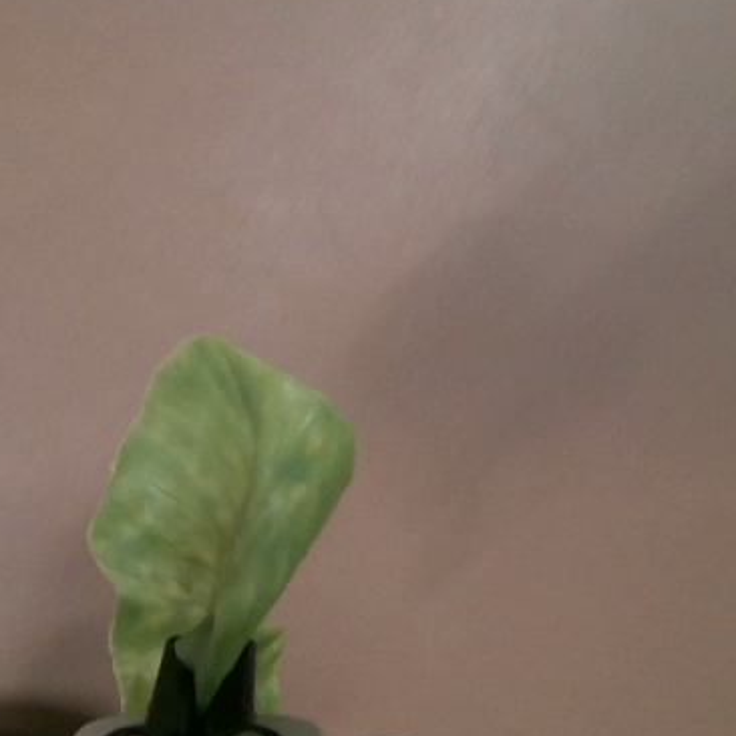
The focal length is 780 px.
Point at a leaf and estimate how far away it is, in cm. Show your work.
Position in the image: (232, 469)
Edges: (102, 500), (297, 565)
Size in pixels = √((297 - 102)² + (565 - 500)²) = 206 px
Actual size ≈ 4.1 cm
Distance from the camera = focal length × actual size / size in pixels = 780 × 4.1 / 206 = 15.5 cm
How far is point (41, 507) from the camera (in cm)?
31.1
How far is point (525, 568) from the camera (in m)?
0.31
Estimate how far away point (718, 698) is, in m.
0.32
